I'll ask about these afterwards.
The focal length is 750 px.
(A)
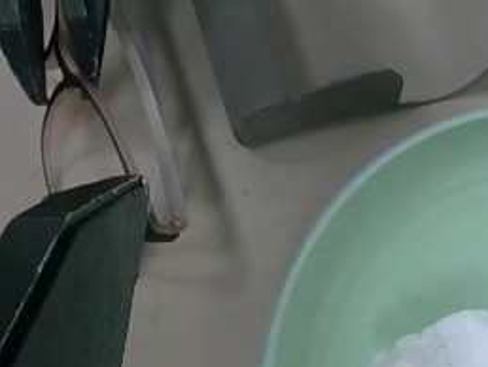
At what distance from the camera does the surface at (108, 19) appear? around 9.6 inches
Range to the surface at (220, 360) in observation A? around 8.2 inches
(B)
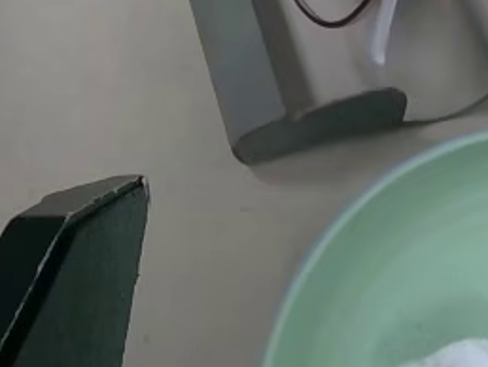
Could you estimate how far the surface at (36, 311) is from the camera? around 2.7 inches
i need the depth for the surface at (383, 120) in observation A around 9.5 inches
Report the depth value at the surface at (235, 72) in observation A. around 9.1 inches
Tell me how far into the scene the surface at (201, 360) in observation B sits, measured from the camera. around 8.1 inches
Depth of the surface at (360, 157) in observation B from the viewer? around 9.1 inches
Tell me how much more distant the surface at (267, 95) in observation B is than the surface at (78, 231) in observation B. around 5.9 inches
